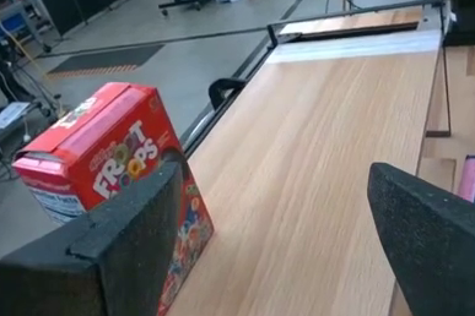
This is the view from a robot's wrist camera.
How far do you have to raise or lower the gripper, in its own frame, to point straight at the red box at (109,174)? Down 4.1cm
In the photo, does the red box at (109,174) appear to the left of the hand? Yes
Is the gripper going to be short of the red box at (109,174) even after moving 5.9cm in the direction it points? Yes
